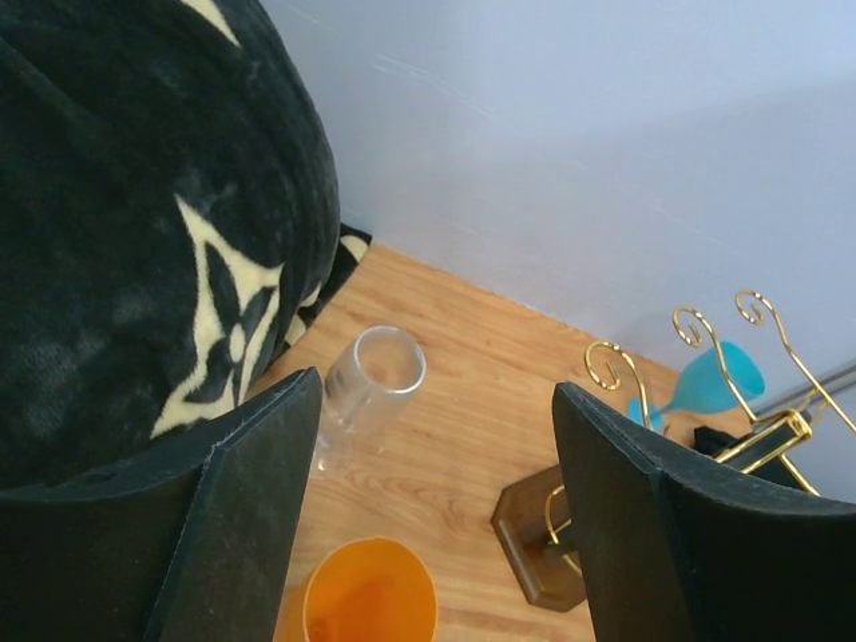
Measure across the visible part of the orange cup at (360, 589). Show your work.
Physical size ~ 8.5 cm
Edges: (298, 589), (434, 589)
Size in pixels = 434 - 298 = 136 px
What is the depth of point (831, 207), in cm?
62.5
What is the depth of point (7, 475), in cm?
20.2
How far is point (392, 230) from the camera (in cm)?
70.2
